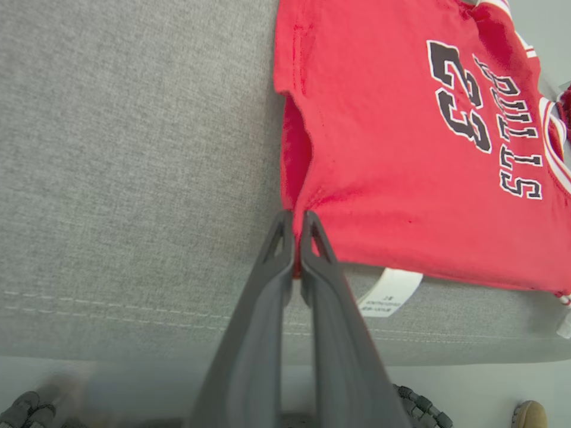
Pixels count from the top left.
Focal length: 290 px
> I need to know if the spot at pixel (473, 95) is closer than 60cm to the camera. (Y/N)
Y
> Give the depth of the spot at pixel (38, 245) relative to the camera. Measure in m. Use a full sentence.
Along the camera's viewing axis, the spot at pixel (38, 245) is 0.11m out.
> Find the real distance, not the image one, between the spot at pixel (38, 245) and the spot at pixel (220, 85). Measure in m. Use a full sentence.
The distance separating the spot at pixel (38, 245) and the spot at pixel (220, 85) is roughly 0.11m.
